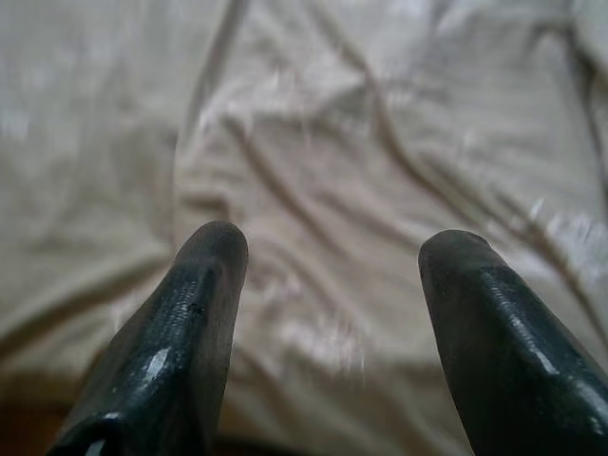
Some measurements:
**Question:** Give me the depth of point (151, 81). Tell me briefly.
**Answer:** Close to 0.369m.

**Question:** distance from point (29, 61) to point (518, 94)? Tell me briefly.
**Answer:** Somewhere around 0.492m.

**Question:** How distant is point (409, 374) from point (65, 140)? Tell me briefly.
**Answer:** It's about 0.355m.

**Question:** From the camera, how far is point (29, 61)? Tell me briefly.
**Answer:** That's 0.384m.

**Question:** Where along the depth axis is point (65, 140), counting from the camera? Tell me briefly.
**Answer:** Looks like 0.344m.

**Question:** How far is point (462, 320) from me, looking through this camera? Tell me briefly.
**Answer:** Point (462, 320) sits about 0.078m away.

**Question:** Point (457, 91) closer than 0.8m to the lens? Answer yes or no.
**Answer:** yes

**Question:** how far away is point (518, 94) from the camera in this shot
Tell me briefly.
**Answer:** Around 0.372m.

